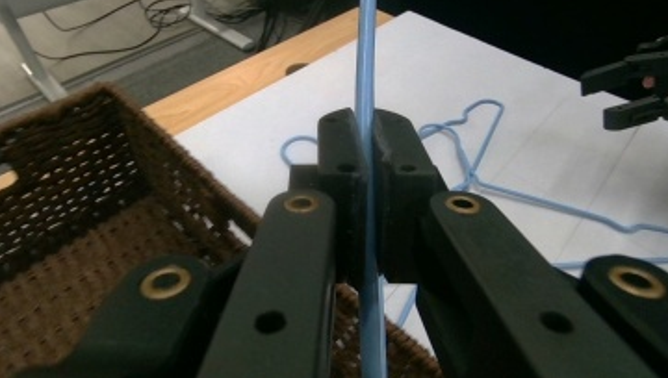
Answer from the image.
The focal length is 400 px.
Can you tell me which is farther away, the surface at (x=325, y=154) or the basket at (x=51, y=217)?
The basket at (x=51, y=217), it's more distant.

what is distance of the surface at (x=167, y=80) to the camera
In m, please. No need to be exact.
I'd estimate 1.63 m.

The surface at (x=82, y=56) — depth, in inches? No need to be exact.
Somewhere near 67 in.

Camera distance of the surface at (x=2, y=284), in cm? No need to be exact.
It's about 32 cm away.

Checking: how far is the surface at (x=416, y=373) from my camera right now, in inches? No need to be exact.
8 in.

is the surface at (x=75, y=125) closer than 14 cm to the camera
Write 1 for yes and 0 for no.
0

